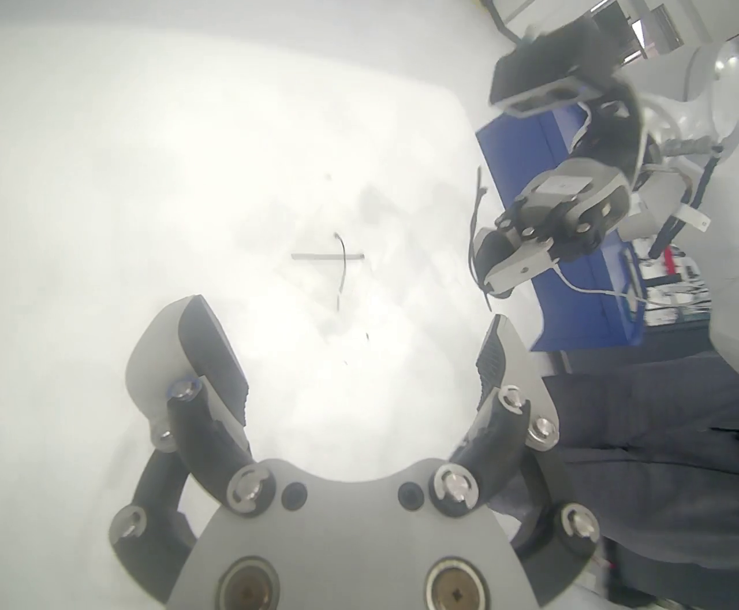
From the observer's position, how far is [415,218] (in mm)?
445

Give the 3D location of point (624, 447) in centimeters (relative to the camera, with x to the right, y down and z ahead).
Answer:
(61.4, 33.0, 59.0)

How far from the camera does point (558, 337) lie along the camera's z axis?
0.703 m

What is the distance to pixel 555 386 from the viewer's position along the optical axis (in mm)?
784

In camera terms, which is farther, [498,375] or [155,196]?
[155,196]

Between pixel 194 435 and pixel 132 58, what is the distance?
1.202ft

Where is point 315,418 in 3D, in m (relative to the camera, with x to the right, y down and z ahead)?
(-0.045, 0.117, 0.283)

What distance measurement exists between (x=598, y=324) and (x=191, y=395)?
0.838 m

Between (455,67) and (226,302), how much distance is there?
9.325ft

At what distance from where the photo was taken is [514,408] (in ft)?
0.265

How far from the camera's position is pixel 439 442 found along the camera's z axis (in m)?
0.381

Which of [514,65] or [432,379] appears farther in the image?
[432,379]

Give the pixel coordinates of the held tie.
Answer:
(476, 213)

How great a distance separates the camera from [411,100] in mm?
502

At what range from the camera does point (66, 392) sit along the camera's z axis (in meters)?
0.178

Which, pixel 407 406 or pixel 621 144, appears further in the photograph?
pixel 407 406

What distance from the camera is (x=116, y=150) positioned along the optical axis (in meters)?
0.223

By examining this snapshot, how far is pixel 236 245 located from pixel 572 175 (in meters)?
0.300
